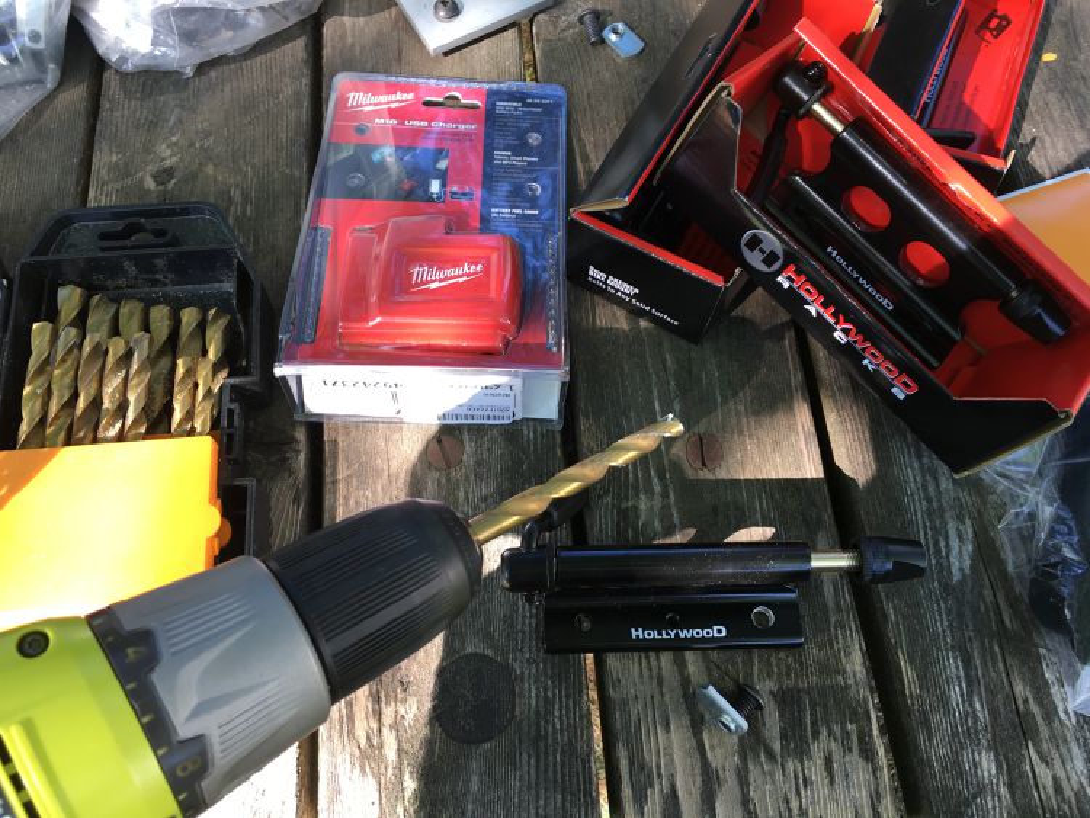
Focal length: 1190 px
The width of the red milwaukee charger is 7.8 centimetres.
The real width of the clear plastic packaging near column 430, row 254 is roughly 11.6 centimetres.
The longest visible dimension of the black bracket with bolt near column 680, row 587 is 16.1 centimetres.
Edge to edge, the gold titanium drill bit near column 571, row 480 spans 1.0 centimetres.
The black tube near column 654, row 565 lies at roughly 44.6 centimetres from the camera.
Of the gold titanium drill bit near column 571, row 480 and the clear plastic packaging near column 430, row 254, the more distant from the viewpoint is the clear plastic packaging.
